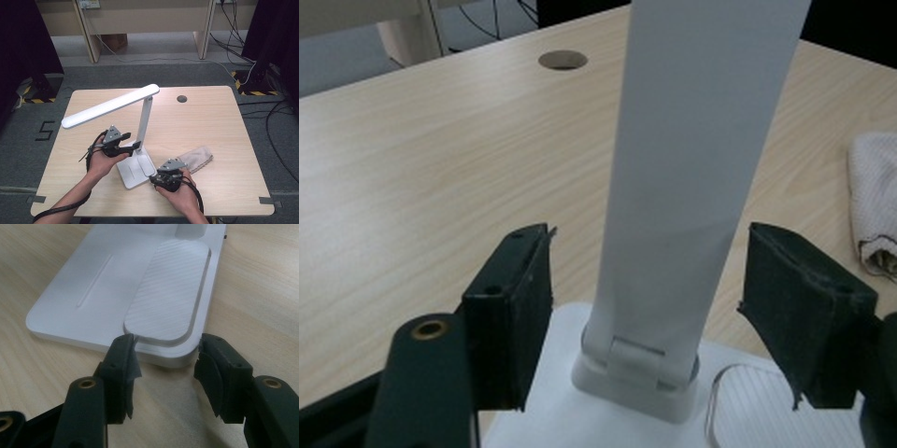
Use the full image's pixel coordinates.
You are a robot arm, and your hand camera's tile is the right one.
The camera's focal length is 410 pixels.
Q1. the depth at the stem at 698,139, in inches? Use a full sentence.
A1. Along the camera's viewing axis, the stem at 698,139 is 4.2 inches out.

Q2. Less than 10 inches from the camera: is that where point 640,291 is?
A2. yes

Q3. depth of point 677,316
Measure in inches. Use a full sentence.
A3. The scene depth at point 677,316 is 5.2 inches.

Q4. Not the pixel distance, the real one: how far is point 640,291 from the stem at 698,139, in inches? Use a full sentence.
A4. The Euclidean distance from point 640,291 to the stem at 698,139 measures 2.1 inches.

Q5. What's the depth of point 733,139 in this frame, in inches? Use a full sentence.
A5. From the lens, point 733,139 is about 4.1 inches away.

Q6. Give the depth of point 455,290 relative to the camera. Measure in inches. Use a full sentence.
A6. The depth of point 455,290 is 8.2 inches.

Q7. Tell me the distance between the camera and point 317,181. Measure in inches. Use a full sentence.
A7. The distance between the lens and point 317,181 is 10.7 inches.

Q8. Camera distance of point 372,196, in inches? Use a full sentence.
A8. In this image, the depth of point 372,196 is roughly 10.2 inches.

